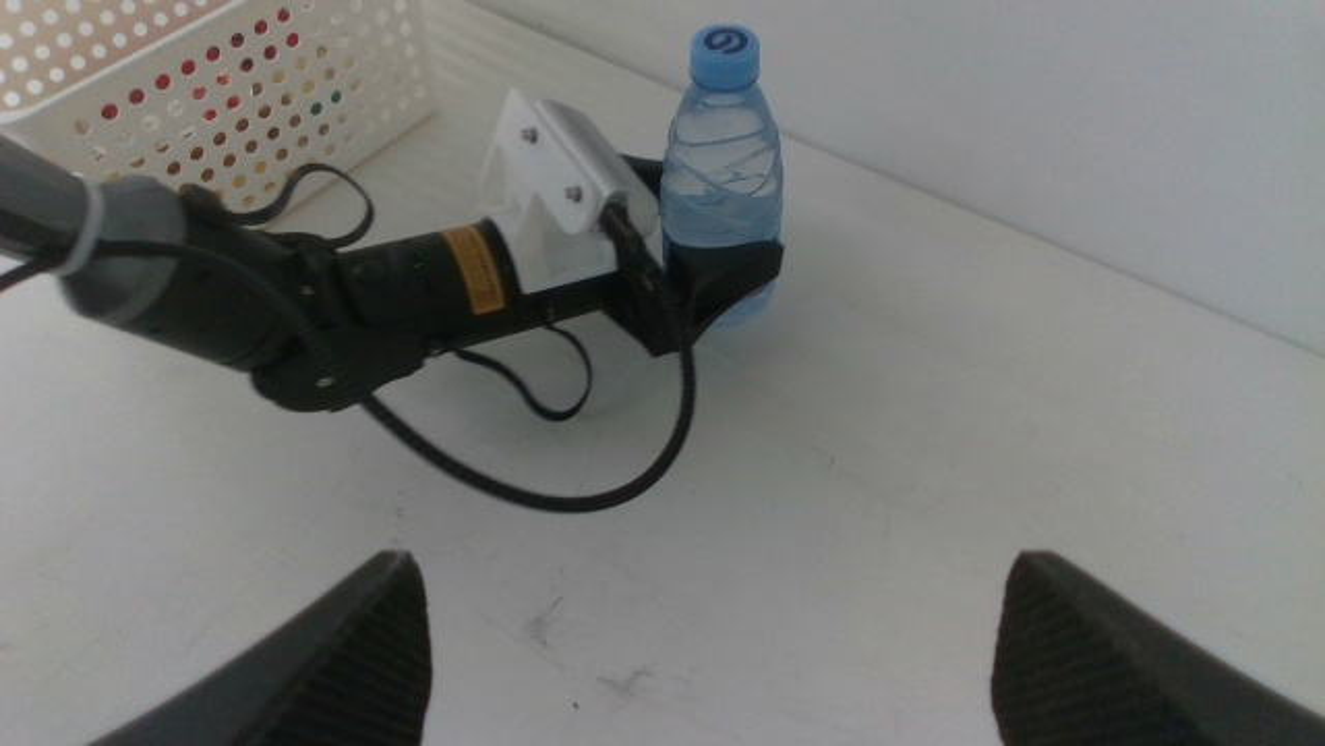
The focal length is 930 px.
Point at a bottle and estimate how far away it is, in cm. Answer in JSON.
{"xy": [719, 197], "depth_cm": 45.1}
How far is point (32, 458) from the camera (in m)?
0.490
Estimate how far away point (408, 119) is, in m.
0.646
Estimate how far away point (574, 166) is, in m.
0.386
